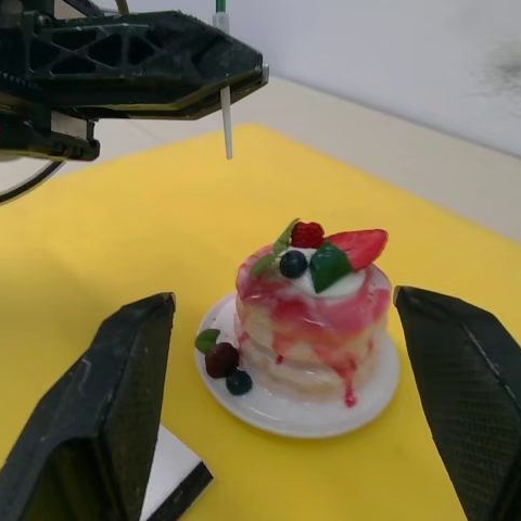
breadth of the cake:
7.9 centimetres.
